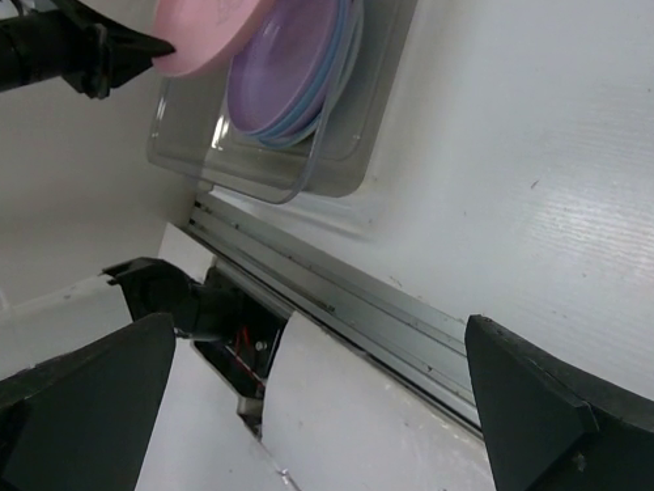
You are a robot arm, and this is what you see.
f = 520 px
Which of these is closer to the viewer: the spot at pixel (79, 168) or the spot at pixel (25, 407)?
spot at pixel (25, 407)
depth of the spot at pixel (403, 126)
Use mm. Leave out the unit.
458
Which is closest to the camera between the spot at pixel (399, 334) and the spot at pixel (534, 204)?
spot at pixel (534, 204)
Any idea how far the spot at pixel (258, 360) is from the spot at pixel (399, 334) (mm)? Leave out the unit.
194
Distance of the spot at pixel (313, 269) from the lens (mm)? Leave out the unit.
539
